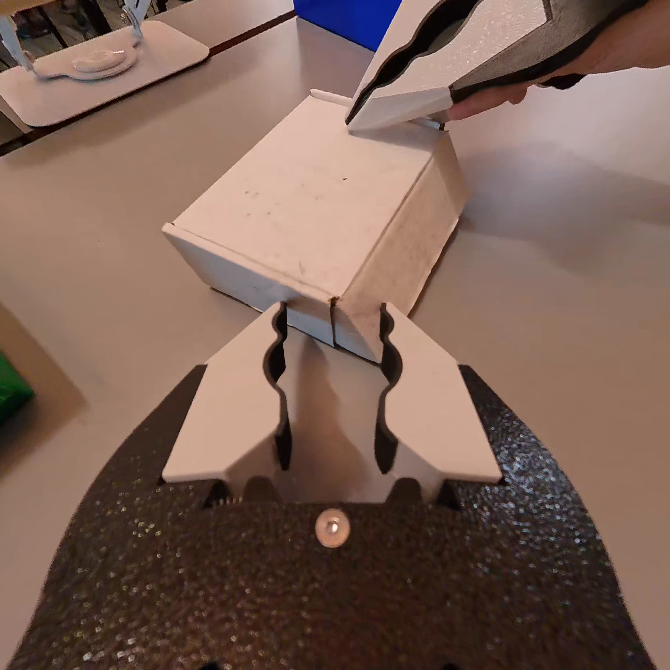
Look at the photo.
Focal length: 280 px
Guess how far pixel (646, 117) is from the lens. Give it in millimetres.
265 millimetres
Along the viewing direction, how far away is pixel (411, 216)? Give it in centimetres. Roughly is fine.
16 centimetres
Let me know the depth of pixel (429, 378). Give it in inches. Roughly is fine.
3 inches
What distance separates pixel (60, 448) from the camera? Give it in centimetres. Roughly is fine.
16 centimetres
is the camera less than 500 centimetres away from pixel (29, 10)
Yes
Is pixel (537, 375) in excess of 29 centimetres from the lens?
No
